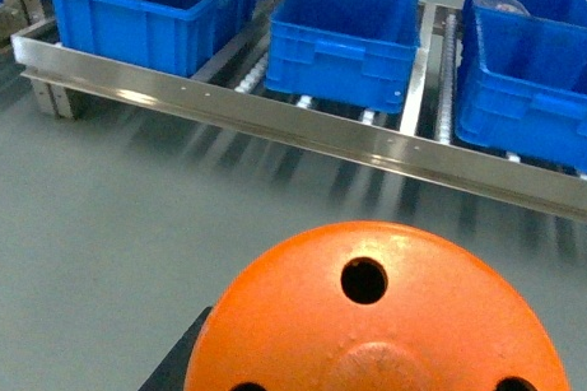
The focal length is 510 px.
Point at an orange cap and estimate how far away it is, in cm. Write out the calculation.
Position in the image: (381, 362)
Opposite edges: (192, 351), (555, 351)
Size in the image = 555 - 192 = 363 px
True size ≈ 5.1 cm
Depth = focal length * true size / size in the image = 510 * 5.1 / 363 = 7.2 cm
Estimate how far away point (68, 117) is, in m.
1.591
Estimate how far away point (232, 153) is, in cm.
152.2
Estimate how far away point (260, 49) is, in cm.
141.5
